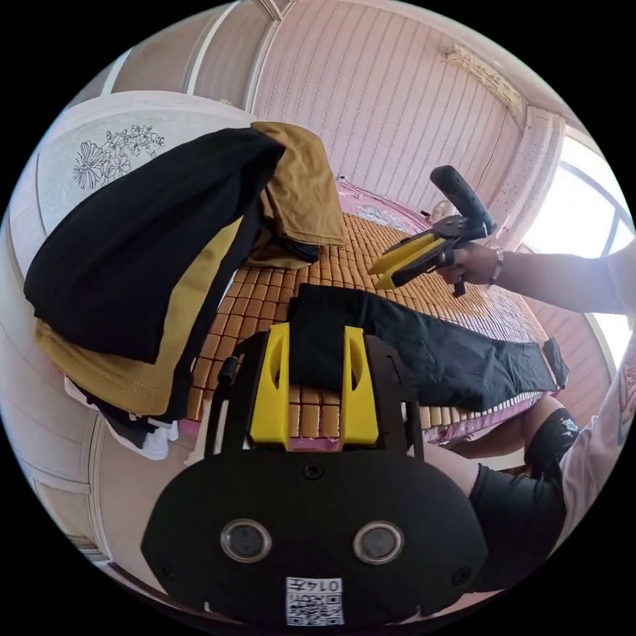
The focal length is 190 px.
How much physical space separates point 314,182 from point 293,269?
20.6cm

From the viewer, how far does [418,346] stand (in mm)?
312

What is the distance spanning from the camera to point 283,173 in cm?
29.4

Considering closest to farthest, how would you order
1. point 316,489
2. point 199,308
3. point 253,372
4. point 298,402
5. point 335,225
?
point 316,489 < point 253,372 < point 199,308 < point 298,402 < point 335,225

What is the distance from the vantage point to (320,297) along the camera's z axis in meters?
0.326

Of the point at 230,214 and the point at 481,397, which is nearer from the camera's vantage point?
the point at 230,214

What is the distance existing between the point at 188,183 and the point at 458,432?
492mm

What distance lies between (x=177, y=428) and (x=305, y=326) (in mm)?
238

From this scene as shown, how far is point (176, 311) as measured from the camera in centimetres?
13.8

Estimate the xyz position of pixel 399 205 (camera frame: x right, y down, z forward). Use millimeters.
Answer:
(692, -1036, 1353)

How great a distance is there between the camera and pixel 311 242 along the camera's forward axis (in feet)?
1.165

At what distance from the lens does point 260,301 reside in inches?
12.42

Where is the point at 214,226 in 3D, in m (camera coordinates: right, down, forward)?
(-0.079, -0.073, 0.117)

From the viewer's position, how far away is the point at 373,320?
31.8 centimetres

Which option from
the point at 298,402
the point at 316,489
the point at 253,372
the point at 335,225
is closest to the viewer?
the point at 316,489

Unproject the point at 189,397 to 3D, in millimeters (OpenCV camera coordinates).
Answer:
(-166, 93, 196)

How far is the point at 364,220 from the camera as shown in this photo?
0.759 meters

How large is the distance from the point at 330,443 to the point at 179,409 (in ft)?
0.594

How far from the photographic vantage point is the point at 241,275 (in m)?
0.348

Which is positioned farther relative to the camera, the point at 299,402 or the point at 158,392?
the point at 299,402

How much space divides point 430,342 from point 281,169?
452 millimetres

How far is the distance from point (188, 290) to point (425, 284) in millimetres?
569

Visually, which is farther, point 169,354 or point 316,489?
point 169,354
